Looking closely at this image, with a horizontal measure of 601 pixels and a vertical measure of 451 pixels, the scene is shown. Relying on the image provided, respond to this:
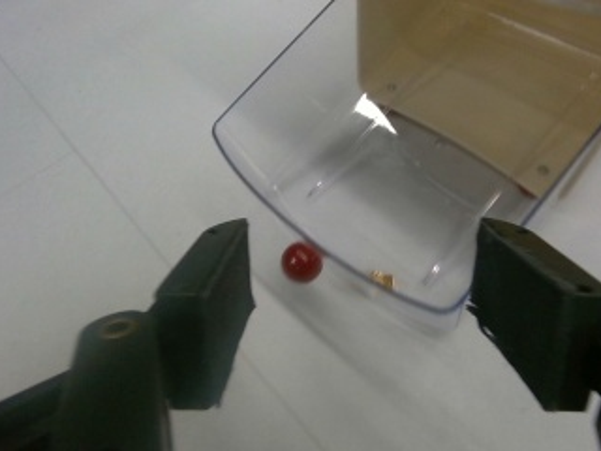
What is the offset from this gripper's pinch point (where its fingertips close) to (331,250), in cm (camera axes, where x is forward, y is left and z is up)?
(8.7, 0.1, -0.6)

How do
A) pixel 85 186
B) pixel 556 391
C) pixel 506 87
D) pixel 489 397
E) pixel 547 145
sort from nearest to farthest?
pixel 556 391 → pixel 489 397 → pixel 547 145 → pixel 506 87 → pixel 85 186

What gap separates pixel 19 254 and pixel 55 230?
2.1cm

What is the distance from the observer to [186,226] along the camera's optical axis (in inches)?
8.79

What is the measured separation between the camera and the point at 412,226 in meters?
0.202

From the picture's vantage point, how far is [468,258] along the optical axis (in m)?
0.188

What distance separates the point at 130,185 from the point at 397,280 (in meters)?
0.163

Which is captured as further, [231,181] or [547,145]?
[231,181]

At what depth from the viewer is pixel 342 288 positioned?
191mm

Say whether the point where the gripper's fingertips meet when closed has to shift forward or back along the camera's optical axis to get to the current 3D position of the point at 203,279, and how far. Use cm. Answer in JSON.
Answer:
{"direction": "back", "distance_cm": 3.8}

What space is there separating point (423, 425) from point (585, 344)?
0.106 metres

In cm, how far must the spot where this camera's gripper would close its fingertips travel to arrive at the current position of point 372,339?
7.9

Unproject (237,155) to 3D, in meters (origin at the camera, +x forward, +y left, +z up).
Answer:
(0.246, 0.037, 0.042)

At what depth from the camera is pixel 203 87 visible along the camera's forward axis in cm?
28.3

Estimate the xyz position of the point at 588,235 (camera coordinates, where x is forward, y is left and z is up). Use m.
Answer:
(0.186, -0.138, -0.005)

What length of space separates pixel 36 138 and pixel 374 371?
0.858 feet

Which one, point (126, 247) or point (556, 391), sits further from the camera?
point (126, 247)

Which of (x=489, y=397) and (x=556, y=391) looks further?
(x=489, y=397)

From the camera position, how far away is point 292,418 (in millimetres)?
164

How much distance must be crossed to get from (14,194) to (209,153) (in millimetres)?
120

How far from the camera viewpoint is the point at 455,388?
161mm

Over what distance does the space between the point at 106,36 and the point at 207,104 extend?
12.9 centimetres

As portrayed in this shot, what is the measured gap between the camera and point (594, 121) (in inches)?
7.60

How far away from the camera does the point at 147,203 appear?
236 mm

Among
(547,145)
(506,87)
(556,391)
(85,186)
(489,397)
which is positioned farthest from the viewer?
(85,186)

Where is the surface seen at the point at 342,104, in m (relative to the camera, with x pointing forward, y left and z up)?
(0.247, -0.026, 0.074)

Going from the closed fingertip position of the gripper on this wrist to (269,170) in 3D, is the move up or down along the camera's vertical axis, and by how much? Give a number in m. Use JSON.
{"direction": "up", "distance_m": 0.038}
